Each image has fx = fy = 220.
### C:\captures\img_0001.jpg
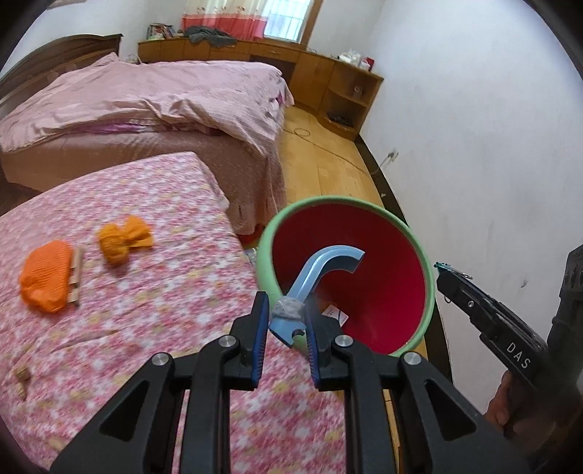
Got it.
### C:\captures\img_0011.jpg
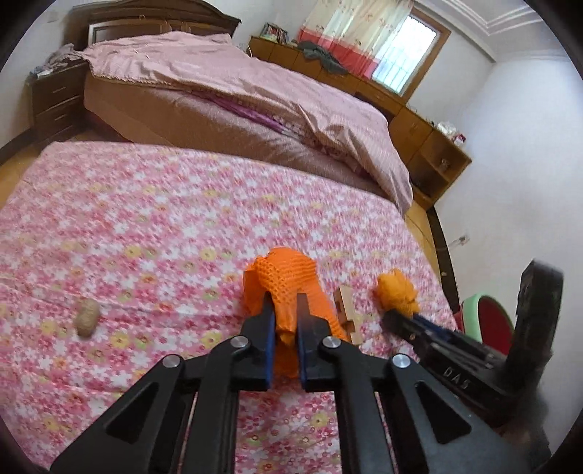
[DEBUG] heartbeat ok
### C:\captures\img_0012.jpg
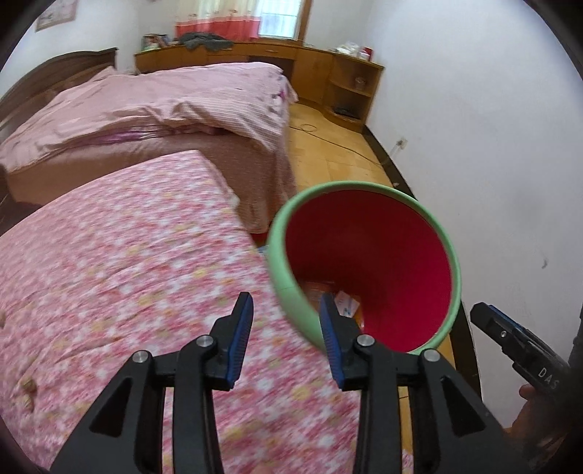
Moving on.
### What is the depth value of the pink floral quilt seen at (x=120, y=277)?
~17.9 centimeters.

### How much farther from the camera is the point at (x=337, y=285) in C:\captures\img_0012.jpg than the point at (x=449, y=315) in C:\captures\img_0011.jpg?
20.1 centimeters.

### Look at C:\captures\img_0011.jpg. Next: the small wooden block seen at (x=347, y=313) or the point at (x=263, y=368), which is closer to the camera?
The point at (x=263, y=368).

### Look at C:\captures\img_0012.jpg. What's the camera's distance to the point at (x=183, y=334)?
~15.9 centimeters.

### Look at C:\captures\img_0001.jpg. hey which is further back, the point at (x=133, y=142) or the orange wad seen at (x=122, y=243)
The point at (x=133, y=142).

